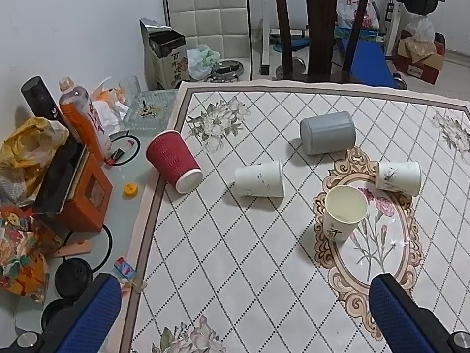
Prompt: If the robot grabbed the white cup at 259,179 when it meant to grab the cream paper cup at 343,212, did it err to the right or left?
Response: left

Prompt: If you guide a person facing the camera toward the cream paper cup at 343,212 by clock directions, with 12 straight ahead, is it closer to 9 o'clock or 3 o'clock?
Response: 9 o'clock

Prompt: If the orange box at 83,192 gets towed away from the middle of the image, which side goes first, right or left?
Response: left

